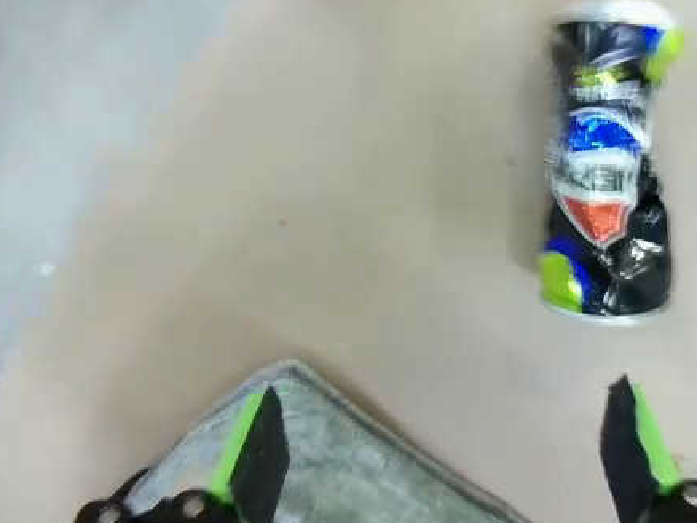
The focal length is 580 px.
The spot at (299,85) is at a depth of 22 centimetres.
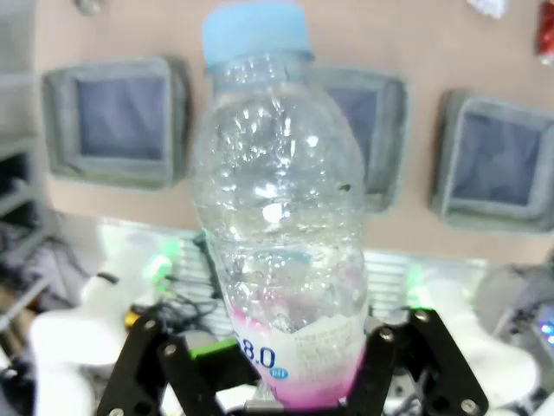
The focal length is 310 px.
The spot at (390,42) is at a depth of 43 centimetres.
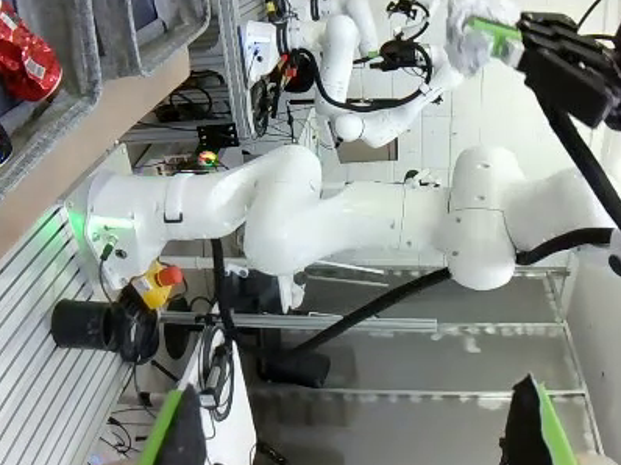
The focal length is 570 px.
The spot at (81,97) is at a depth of 58 centimetres.
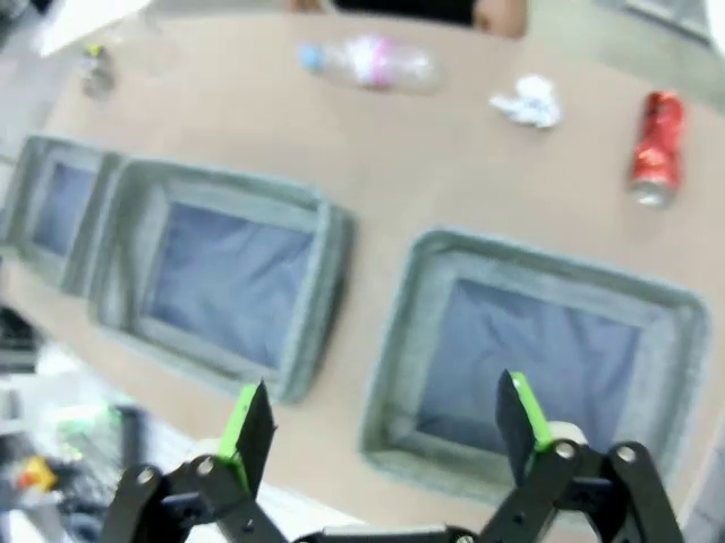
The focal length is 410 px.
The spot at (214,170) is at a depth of 41 centimetres.
